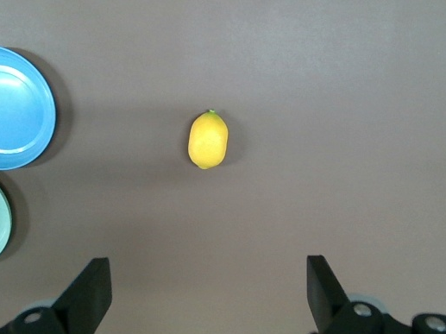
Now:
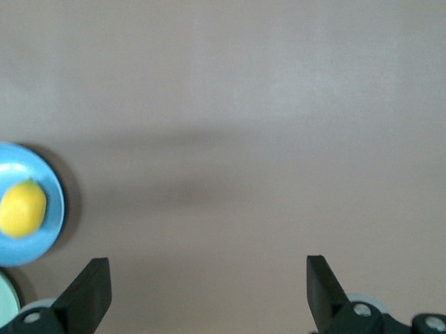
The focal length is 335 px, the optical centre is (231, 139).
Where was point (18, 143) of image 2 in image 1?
[7, 47]
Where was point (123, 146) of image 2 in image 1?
[117, 57]
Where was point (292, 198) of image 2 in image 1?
[282, 121]
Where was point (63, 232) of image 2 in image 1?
[54, 141]
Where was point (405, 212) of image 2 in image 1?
[389, 141]
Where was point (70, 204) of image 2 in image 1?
[61, 115]
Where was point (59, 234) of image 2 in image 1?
[50, 142]
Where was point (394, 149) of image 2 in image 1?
[386, 78]
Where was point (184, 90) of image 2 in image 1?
[182, 2]
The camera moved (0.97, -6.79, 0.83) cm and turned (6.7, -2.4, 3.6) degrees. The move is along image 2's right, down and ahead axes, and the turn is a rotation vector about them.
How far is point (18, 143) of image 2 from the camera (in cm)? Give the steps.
Same point in image 1: (7, 47)
Lens distortion: small
With the camera's turn undone = (7, 47) rotated by (-6.7, 2.4, -3.6) degrees = (28, 103)
Disparity in y = 103 - 143 = -40 px
Pixels from centre = 103 - 139 = -36 px
Depth = (focal length * move down - pixels from centre * move ahead) / disparity = (335 * (-6.79) - (-36) * 0.83) / (-40) = (-2274.65 - (-29.88)) / (-40) = -2244.77 / (-40) = 56.1 cm
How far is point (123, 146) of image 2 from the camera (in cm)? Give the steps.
Same point in image 1: (117, 57)
Lens distortion: small
With the camera's turn undone = (117, 57) rotated by (-6.7, 2.4, -3.6) degrees = (131, 105)
Disparity in y = 105 - 146 = -41 px
Pixels from centre = 105 - 139 = -34 px
Depth = (focal length * move down - pixels from centre * move ahead) / disparity = (335 * (-6.79) - (-34) * 0.83) / (-41) = (-2274.65 - (-28.22)) / (-41) = -2246.43 / (-41) = 54.8 cm
